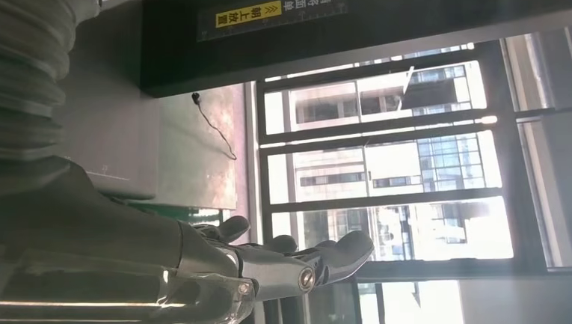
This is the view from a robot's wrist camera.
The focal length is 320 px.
Would the spot at (97, 95) be farther from the viewpoint than the spot at (152, 22)? Write 1 for yes and 0 for no.
0
Assess if the spot at (161, 22) is at a larger distance from the camera than the spot at (92, 148). Write 1 for yes and 0 for no.
1
please estimate depth for the spot at (274, 31)
41.4 cm
what is distance of the spot at (106, 188) to the camera
37.0 cm
